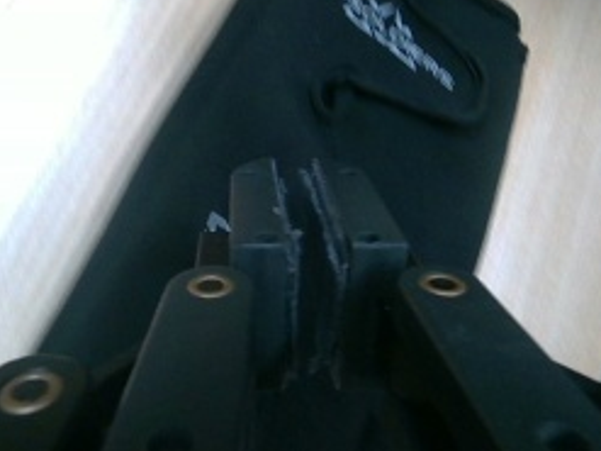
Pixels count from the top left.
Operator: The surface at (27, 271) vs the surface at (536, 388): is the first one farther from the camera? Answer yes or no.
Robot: yes
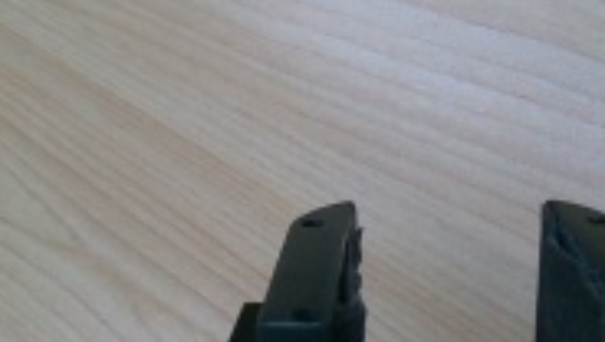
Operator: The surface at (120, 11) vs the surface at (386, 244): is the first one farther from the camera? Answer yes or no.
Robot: yes
